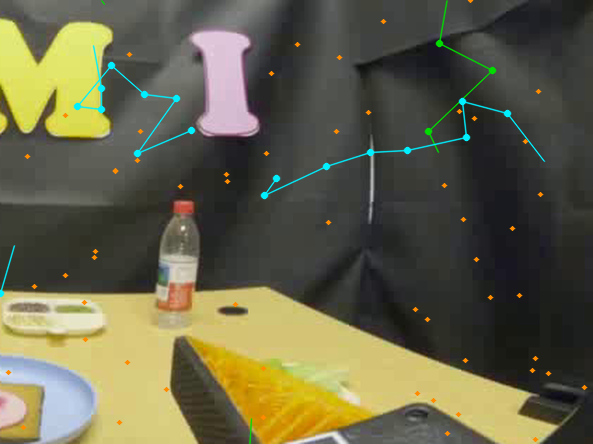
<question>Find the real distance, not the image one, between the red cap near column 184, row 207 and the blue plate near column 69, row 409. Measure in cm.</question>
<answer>Looks like 40.6 cm.</answer>
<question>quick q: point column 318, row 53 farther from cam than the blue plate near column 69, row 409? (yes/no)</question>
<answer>Yes</answer>
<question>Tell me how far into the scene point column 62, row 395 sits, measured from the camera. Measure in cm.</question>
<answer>I'd estimate 38.5 cm.</answer>
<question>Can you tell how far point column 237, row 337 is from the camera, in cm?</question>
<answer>I'd say 68.6 cm.</answer>
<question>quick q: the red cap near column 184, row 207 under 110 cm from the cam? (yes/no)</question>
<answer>Yes</answer>
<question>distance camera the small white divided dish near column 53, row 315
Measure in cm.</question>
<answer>63.0 cm from the camera.</answer>
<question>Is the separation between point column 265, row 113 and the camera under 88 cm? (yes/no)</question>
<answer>No</answer>
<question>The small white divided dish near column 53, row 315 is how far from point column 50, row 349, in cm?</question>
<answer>roughly 12.1 cm</answer>
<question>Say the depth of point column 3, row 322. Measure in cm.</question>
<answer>57.4 cm from the camera.</answer>
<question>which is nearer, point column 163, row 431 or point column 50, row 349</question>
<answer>I'd say point column 163, row 431.</answer>
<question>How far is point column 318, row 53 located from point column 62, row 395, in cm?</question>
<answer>About 113.0 cm.</answer>
